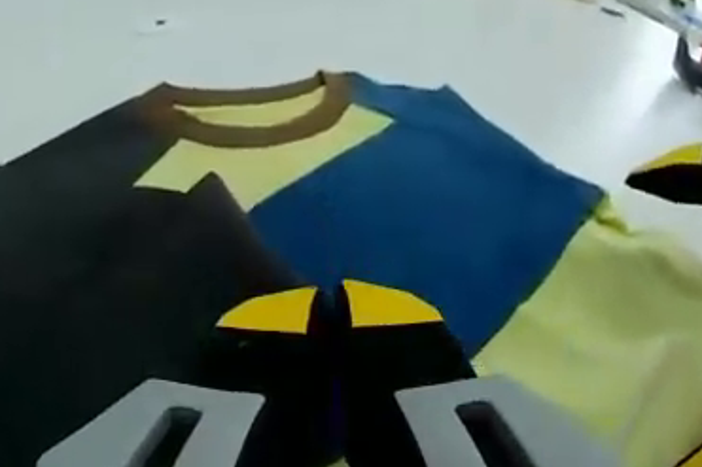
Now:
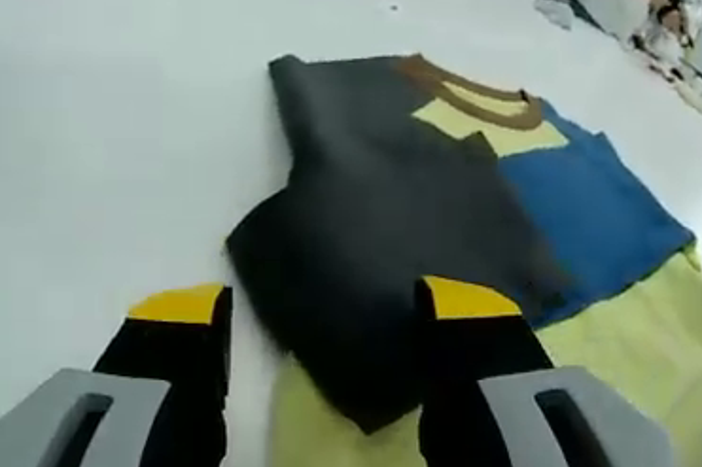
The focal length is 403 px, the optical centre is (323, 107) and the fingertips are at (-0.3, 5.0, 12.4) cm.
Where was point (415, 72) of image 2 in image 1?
[152, 113]
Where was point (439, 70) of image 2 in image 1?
[194, 93]
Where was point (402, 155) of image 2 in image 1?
[107, 252]
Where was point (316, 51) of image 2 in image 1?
[58, 123]
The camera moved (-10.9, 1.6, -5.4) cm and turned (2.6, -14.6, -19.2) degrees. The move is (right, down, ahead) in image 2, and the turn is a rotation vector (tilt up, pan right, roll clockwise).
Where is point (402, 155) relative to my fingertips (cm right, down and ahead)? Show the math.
In image 1: (107, 252)
Lens distortion: too large to triangulate
Estimated depth ≈ 20.5 cm
Right of the camera = (x − centre x) × depth / focal length = (402 − 323) × 20.5 / 403 = 4.0 cm
Down from the camera = (y − centre y) × depth / focal length = (155 − 107) × 20.5 / 403 = 2.4 cm
From the fingertips = (right, down, depth) − fingertips = (4.0, 2.4, 20.5) − (-0.3, 5.0, 12.4) = (4.3, -2.6, 8.1) cm
Is that point where the fingertips would close? no
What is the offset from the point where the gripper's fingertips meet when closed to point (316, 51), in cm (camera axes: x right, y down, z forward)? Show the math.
In image 1: (58, 123)
Lens distortion: too large to triangulate
Estimated depth ≈ 29.4 cm
Right of the camera = (x − centre x) × depth / focal length = (316 − 323) × 29.4 / 403 = -0.5 cm
Down from the camera = (y − centre y) × depth / focal length = (51 − 107) × 29.4 / 403 = -4.1 cm
From the fingertips = (right, down, depth) − fingertips = (-0.5, -4.1, 29.4) − (-0.3, 5.0, 12.4) = (-0.2, -9.1, 17.0) cm
Is that point where the fingertips would close? no
